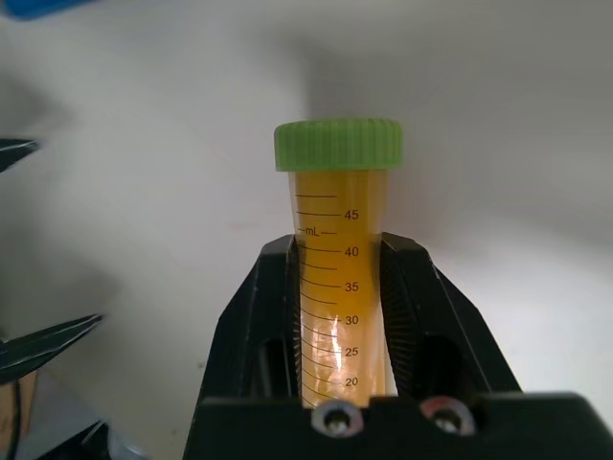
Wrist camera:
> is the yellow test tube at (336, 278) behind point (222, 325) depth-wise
yes
